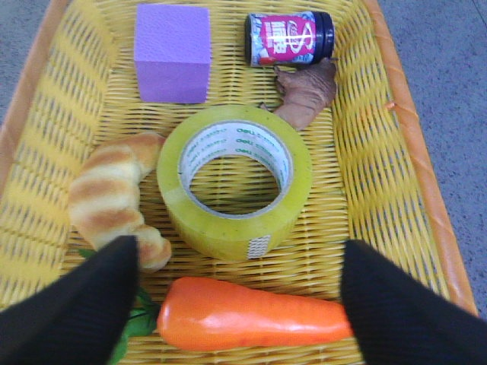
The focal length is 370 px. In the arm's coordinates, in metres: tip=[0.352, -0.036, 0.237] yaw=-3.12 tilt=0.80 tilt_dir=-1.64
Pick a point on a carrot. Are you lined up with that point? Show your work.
Carrot: at (208, 315)
Spot straight below the gripper: (230, 314)
Offset right in the image ≈ -0.013 m
Offset up in the image ≈ 0.000 m
Image right, in the arm's axes = (cos(yaw), sin(yaw)) = (cos(-3.12), sin(-3.12)) = (-1.000, -0.022)
Image up, in the arm's axes = (-sin(yaw), cos(yaw)) = (0.022, -1.000)
Move = offset right × image right + offset up × image up = -0.013 × (-1.000, -0.022) + 0.000 × (0.022, -1.000) = (0.013, 0.000) m
Goal = tip + move = (0.352, -0.036) + (0.013, 0.000) = (0.365, -0.036) m
Length of the move = √(0.013² + 0.000²) = 0.013 m
Lined up (within 0.02 m)? 0.013 < 0.02, so yes
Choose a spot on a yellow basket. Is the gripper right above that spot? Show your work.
Yellow basket: at (376, 193)
Spot straight below the gripper: (230, 314)
Offset right in the image ≈ 0.113 m
Offset up in the image ≈ 0.089 m
Image right, in the arm's axes = (cos(yaw), sin(yaw)) = (cos(-3.12), sin(-3.12)) = (-1.000, -0.022)
Image up, in the arm's axes = (-sin(yaw), cos(yaw)) = (0.022, -1.000)
Move = offset right × image right + offset up × image up = 0.113 × (-1.000, -0.022) + 0.089 × (0.022, -1.000) = (-0.111, -0.091) m
Goal = tip + move = (0.352, -0.036) + (-0.111, -0.091) = (0.241, -0.127) m
Length of the move = √((-0.111)² + (-0.091)²) = 0.144 m
Lined up (within 0.02 m)? 0.144 ≥ 0.02, so no
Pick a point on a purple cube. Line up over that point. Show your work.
Purple cube: at (173, 41)
Spot straight below the gripper: (230, 314)
Offset right in the image ≈ -0.048 m
Offset up in the image ≈ 0.207 m
Image right, in the arm's axes = (cos(yaw), sin(yaw)) = (cos(-3.12), sin(-3.12)) = (-1.000, -0.022)
Image up, in the arm's axes = (-sin(yaw), cos(yaw)) = (0.022, -1.000)
Move = offset right × image right + offset up × image up = -0.048 × (-1.000, -0.022) + 0.207 × (0.022, -1.000) = (0.053, -0.206) m
Goal = tip + move = (0.352, -0.036) + (0.053, -0.206) = (0.405, -0.242) m
Length of the move = √(0.053² + (-0.206)²) = 0.213 m
Lined up already (within 0.02 m)? 0.213 ≥ 0.02, so no
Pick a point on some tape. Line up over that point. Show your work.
Tape: at (215, 132)
Spot straight below the gripper: (230, 314)
Offset right in the image ≈ -0.011 m
Offset up in the image ≈ 0.134 m
Image right, in the arm's axes = (cos(yaw), sin(yaw)) = (cos(-3.12), sin(-3.12)) = (-1.000, -0.022)
Image up, in the arm's axes = (-sin(yaw), cos(yaw)) = (0.022, -1.000)
Move = offset right × image right + offset up × image up = -0.011 × (-1.000, -0.022) + 0.134 × (0.022, -1.000) = (0.014, -0.134) m
Goal = tip + move = (0.352, -0.036) + (0.014, -0.134) = (0.366, -0.170) m
Length of the move = √(0.014² + (-0.134)²) = 0.135 m
Lined up already (within 0.02 m)? 0.135 ≥ 0.02, so no
